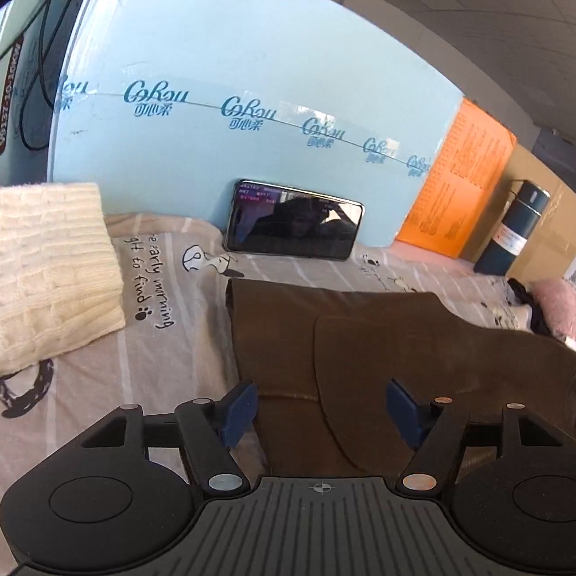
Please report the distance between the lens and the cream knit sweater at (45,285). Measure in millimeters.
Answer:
129
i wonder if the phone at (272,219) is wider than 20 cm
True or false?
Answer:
False.
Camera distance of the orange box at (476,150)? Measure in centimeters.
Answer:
50.1
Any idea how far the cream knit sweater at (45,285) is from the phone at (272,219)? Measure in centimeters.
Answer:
23.7
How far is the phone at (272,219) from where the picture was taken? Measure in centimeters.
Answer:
33.3
